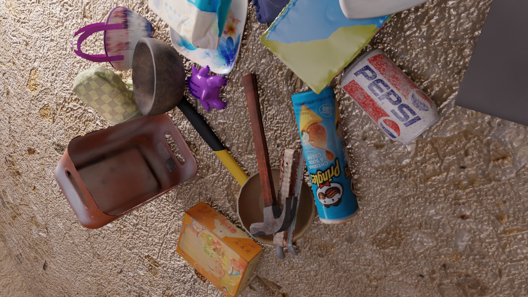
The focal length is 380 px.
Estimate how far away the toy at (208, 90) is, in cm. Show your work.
Edges: (207, 65), (207, 111)
Physical size parallel to the image plane ≈ 9.3 cm
Size in pixels = 111 - 65 = 46 px
Depth = focal length * physical size / size in pixels = 380 * 9.3 / 46 = 76.8 cm
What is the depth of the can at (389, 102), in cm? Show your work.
Edges: (355, 60), (423, 131)
Physical size parallel to the image plane ≈ 14.4 cm
Size in pixels = sqrt((423 - 355)^2 + (131 - 60)^2) = 98 px
Depth = focal length * physical size / size in pixels = 380 * 14.4 / 98 = 55.8 cm
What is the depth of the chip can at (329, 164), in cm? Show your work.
Edges: (312, 90), (340, 223)
Physical size parallel to the image plane ≈ 23.3 cm
Size in pixels = sqrt((340 - 312)^2 + (223 - 90)^2) = 136 px
Depth = focal length * physical size / size in pixels = 380 * 23.3 / 136 = 65.1 cm
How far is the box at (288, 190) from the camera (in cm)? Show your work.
Edges: (295, 149), (283, 247)
Physical size parallel to the image plane ≈ 18.1 cm
Size in pixels = sqrt((295 - 283)^2 + (247 - 149)^2) = 99 px
Depth = focal length * physical size / size in pixels = 380 * 18.1 / 99 = 69.5 cm
